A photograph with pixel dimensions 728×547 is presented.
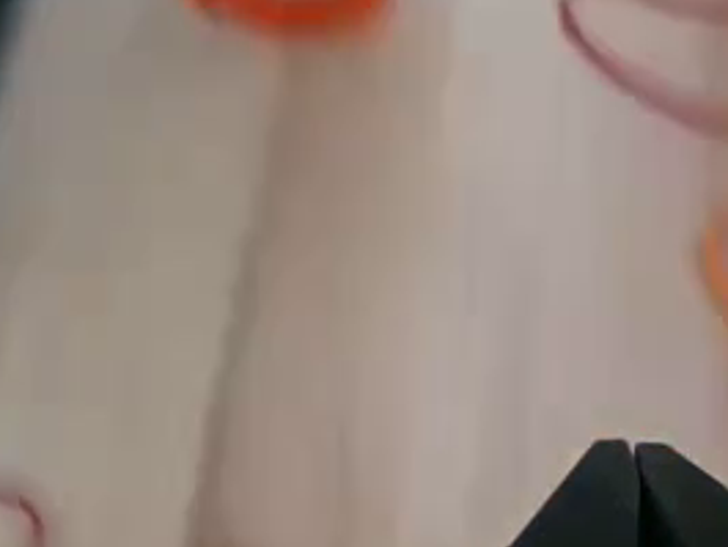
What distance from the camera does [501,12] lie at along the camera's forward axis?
27.1cm

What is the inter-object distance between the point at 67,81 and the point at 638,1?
16.7 cm

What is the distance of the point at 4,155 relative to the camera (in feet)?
0.800

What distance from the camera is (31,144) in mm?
246

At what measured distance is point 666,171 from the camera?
9.90 inches

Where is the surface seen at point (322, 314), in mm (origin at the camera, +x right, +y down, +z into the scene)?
(-9, 11, 230)

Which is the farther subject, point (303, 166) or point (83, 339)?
point (303, 166)

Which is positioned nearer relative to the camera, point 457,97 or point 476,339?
point 476,339

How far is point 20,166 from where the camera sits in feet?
0.797

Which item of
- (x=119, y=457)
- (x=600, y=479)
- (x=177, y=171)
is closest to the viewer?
(x=600, y=479)

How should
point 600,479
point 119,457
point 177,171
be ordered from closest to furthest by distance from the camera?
point 600,479 → point 119,457 → point 177,171

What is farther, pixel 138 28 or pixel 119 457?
pixel 138 28

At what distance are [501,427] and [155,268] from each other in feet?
0.306

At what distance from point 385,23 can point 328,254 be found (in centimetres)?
7.5

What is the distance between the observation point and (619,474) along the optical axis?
3.48 inches

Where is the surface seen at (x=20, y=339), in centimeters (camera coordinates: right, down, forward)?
(-7.7, 1.6, 22.5)

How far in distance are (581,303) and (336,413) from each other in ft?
0.231

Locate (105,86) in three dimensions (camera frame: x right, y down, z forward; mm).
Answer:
(-64, -48, 254)

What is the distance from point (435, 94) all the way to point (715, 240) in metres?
0.090

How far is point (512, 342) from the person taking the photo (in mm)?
228

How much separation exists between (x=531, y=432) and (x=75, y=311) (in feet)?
0.369

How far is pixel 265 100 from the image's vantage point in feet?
0.834

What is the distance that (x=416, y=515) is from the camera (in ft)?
0.687
